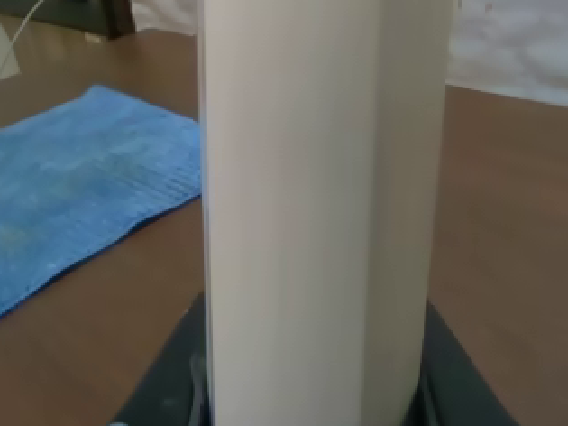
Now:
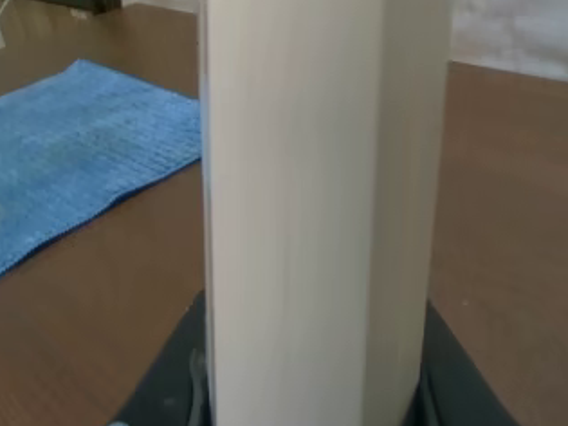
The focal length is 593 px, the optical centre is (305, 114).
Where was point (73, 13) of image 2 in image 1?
[87, 38]
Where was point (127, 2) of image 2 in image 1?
[141, 27]
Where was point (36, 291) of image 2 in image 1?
[59, 317]
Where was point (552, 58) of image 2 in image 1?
[563, 86]
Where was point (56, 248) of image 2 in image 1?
[77, 274]
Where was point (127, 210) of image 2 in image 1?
[146, 236]
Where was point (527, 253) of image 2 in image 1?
[542, 282]
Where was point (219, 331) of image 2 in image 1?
on the gripper
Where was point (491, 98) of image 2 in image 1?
[503, 125]
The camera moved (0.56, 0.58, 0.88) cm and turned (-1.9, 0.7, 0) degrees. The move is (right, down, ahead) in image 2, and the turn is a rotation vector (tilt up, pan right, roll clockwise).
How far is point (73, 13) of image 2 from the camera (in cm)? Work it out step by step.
In image 1: (87, 38)
Lens distortion: small
Without the rotation = (87, 38) rotated by (1.9, -0.7, 0) degrees = (78, 18)
Parallax in x = 78 − 73 = 5 px, too small to triangulate
Depth by eye ≈ 115.6 cm
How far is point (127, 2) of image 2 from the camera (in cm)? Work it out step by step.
In image 1: (141, 27)
Lens distortion: small
Without the rotation = (141, 27) rotated by (1.9, -0.7, 0) degrees = (132, 6)
Parallax in x = 132 − 127 = 5 px, too small to triangulate
Depth by eye ≈ 95.2 cm
